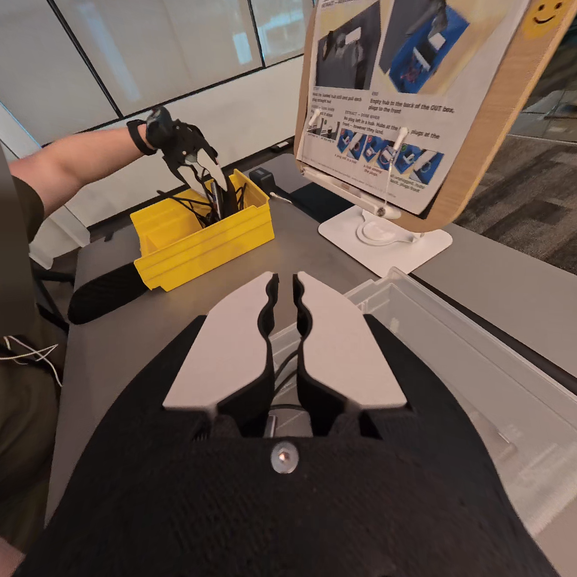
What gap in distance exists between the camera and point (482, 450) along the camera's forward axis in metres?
0.055

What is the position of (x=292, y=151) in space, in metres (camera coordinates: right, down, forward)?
(0.045, -1.638, 2.897)

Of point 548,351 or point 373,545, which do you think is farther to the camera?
point 548,351

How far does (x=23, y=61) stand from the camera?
181.5 cm

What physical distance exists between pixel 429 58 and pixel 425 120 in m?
0.053

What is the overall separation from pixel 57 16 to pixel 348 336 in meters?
3.156

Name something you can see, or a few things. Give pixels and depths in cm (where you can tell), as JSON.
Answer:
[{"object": "grey table", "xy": [312, 249], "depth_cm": 51.0}, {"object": "yellow bin", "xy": [203, 249], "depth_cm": 48.8}, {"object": "instruction board", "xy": [406, 93], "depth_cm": 27.2}, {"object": "black cable", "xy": [282, 365]}, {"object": "clear bin", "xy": [437, 328]}]

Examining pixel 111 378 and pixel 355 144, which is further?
pixel 111 378

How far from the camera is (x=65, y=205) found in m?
2.342

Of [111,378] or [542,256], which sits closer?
[111,378]

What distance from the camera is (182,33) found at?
2.155 metres

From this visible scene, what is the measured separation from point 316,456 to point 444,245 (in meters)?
0.486

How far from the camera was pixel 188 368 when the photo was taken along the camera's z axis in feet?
0.242

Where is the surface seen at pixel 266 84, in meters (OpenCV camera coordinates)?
(-0.243, -2.219, 2.630)

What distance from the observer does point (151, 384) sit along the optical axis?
0.069m

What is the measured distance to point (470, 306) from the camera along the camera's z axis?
35.4 cm

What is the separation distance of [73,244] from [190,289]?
2698mm

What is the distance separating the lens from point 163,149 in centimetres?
48.1
